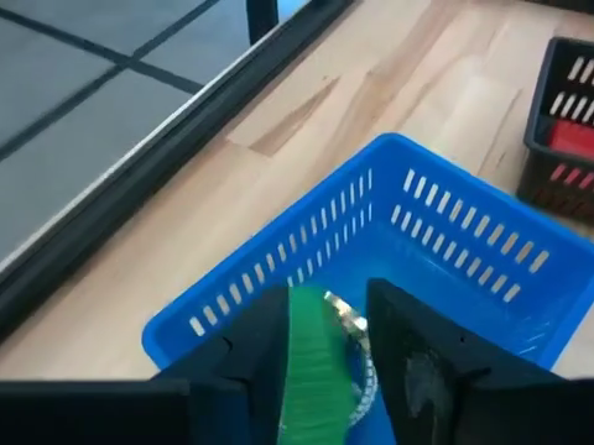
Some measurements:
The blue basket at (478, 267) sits 20.2 centimeters from the camera.
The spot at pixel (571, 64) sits 25.7 centimeters from the camera.
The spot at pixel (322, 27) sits 36.6 centimeters from the camera.
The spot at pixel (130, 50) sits 190.5 centimeters from the camera.
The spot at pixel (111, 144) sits 151.5 centimeters from the camera.
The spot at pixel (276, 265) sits 18.5 centimeters from the camera.
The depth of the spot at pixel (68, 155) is 149.0 centimeters.
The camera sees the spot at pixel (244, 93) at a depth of 30.6 centimeters.
